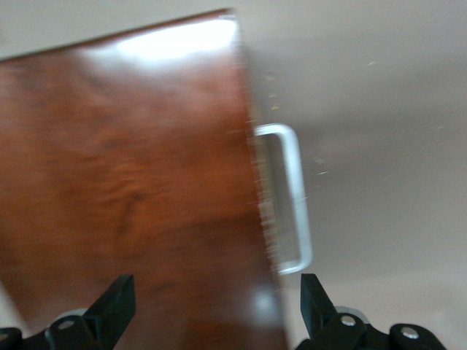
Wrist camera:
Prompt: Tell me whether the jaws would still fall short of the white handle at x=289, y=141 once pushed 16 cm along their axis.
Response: yes

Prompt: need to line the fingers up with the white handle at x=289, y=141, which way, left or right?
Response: right

